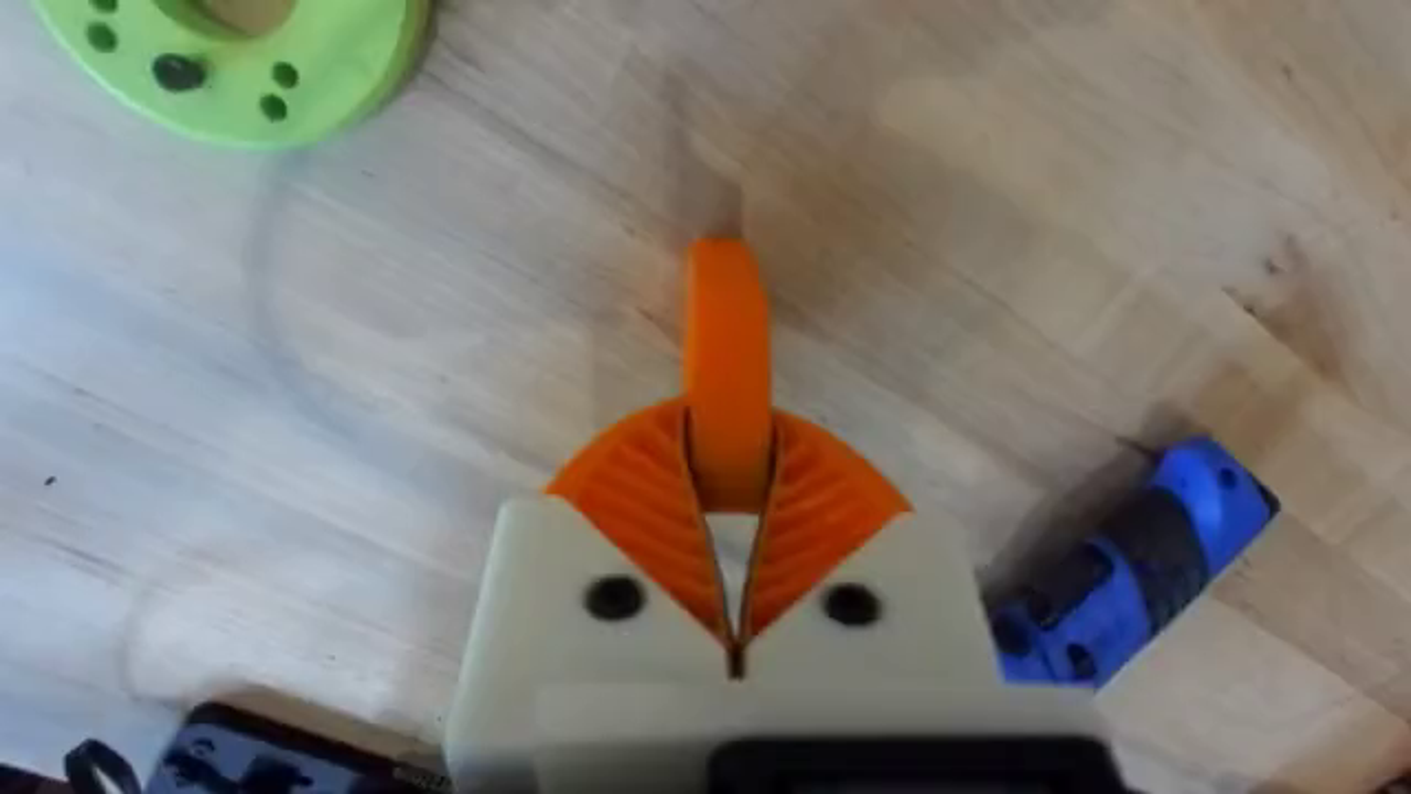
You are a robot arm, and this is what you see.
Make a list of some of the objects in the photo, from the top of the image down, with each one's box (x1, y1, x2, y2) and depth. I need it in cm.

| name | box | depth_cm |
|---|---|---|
| green plastic ring | [33, 0, 430, 148] | 19.6 |
| blue tool | [992, 437, 1279, 688] | 29.1 |

